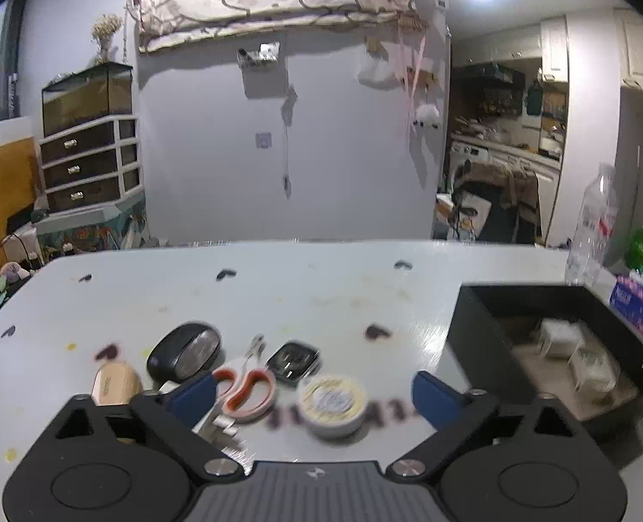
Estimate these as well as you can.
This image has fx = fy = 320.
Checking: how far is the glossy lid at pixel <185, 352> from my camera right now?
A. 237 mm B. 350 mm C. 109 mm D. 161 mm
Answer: A. 237 mm
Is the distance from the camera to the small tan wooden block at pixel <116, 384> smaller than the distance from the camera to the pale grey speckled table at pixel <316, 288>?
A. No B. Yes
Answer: B. Yes
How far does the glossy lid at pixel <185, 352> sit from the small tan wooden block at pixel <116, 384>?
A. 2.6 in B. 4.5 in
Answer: A. 2.6 in
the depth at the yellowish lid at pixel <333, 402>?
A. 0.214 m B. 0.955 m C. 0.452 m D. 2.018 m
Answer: A. 0.214 m
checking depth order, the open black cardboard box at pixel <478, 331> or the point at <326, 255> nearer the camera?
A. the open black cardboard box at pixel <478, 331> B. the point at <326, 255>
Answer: A. the open black cardboard box at pixel <478, 331>
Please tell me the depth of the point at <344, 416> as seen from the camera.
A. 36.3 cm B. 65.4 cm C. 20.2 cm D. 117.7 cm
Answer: C. 20.2 cm
